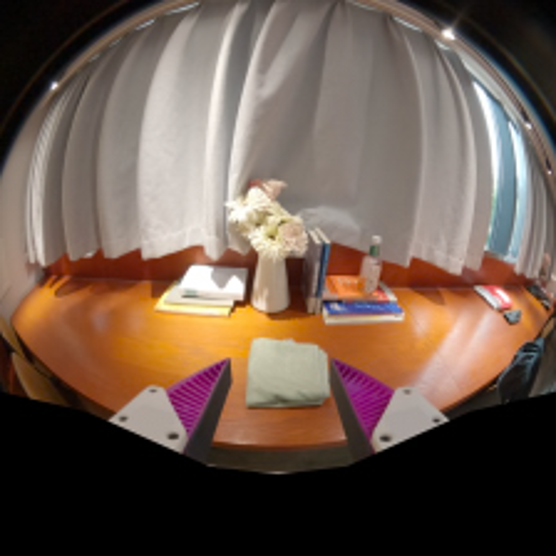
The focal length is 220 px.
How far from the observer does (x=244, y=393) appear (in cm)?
42.9

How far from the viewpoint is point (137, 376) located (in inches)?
16.59

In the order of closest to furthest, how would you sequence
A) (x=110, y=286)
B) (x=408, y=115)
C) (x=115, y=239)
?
(x=408, y=115), (x=115, y=239), (x=110, y=286)

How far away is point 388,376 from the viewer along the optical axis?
46.1cm

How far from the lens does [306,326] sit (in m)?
0.641

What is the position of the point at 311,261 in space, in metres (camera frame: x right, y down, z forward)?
(0.102, -0.048, 0.662)

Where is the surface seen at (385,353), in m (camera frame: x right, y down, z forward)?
(0.302, 0.215, 0.530)

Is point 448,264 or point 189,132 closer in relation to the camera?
point 189,132

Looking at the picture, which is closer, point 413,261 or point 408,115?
point 408,115

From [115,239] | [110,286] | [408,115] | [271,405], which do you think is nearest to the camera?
[271,405]

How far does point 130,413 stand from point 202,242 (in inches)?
29.11

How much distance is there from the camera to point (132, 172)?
584 mm

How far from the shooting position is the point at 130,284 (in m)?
0.818

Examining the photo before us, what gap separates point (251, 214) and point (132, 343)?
1.682 feet

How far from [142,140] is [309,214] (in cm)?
61.4

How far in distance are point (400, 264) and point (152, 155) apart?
0.889 metres

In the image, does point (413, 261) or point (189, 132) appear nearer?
point (189, 132)

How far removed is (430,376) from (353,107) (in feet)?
2.855

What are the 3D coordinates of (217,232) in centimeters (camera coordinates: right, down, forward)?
(-17.8, -13.1, 60.5)

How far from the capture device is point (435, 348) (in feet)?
1.718

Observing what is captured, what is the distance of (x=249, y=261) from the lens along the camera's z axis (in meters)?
0.810

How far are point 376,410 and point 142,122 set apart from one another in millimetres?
782

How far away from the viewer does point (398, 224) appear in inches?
24.93
